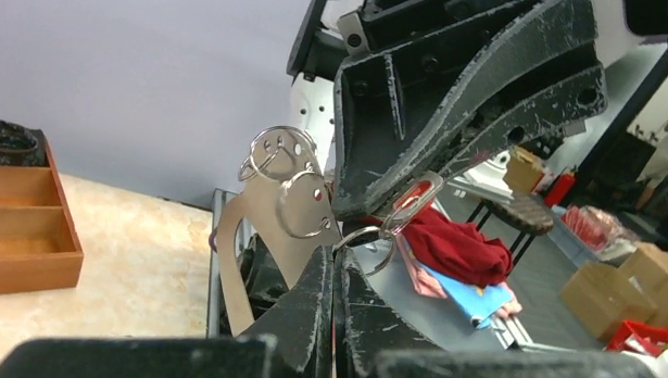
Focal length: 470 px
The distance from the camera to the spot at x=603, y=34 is one hundred eighty-five millimetres.
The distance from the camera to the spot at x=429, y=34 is one hundred ninety-one millimetres.
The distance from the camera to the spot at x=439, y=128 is one hundred sixty-one millimetres.
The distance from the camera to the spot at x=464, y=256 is eight hundred fifty-five millimetres.
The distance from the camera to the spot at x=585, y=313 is two thousand eight hundred thirty-six millimetres.
